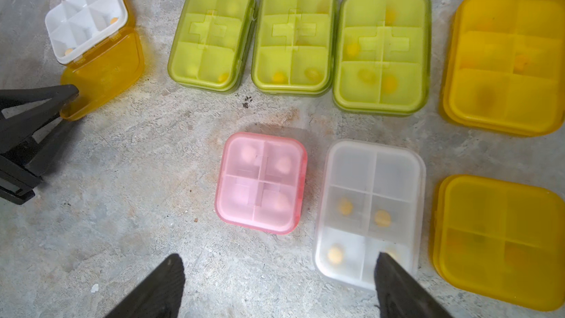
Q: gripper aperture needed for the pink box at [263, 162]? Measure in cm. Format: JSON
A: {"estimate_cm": 7.0}
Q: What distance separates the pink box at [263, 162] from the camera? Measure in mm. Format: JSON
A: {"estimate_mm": 192}
